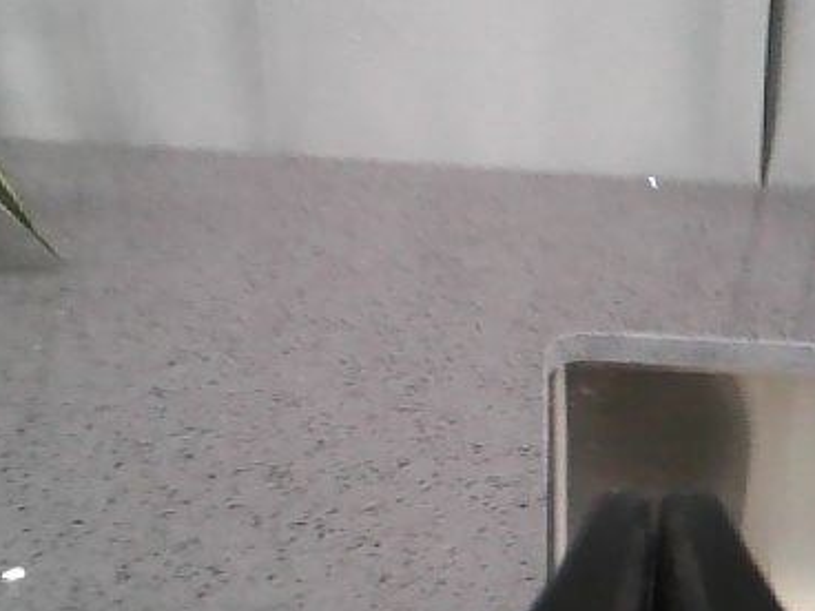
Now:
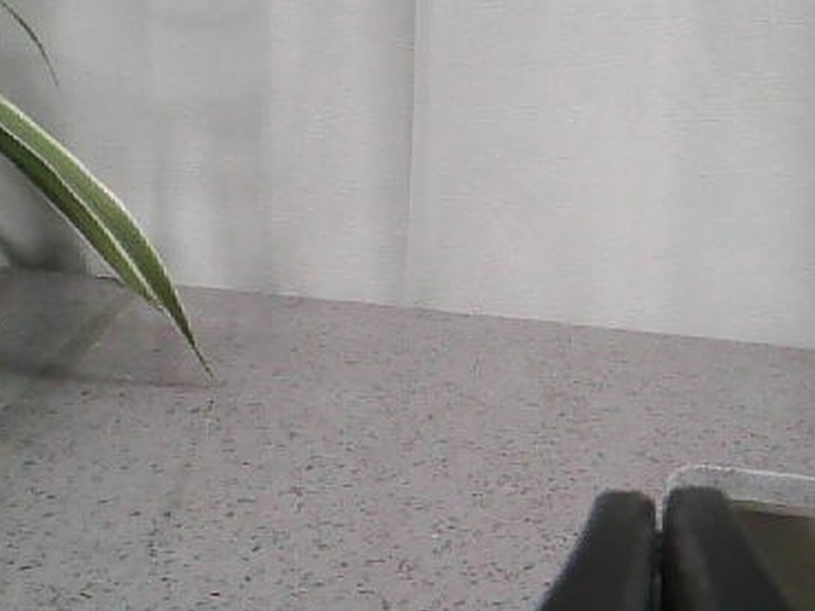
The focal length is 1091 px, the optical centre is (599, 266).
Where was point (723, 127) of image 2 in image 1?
out of view
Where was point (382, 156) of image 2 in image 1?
out of view
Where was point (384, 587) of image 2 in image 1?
[254, 500]
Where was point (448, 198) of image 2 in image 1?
[306, 34]
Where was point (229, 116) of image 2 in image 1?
out of view
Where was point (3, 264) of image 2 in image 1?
out of view
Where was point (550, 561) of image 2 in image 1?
[426, 454]
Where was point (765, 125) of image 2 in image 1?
out of view
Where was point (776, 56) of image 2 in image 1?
out of view
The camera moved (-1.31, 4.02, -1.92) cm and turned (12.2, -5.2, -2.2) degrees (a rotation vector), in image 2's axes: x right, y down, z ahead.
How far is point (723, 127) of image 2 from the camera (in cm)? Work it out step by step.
Same point in image 1: out of view, so can't triangulate
Estimated depth ≈ 63.1 cm
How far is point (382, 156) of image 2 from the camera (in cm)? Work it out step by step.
Same point in image 1: out of view, so can't triangulate
Estimated depth ≈ 64.4 cm
